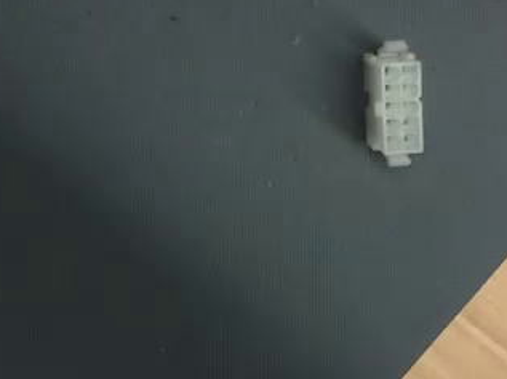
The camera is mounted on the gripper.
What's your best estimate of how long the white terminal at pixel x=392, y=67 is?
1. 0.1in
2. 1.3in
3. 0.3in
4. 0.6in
2.
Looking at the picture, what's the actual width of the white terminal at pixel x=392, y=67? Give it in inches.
0.5in
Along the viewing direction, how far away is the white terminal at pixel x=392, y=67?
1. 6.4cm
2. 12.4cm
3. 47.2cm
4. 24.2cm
4.
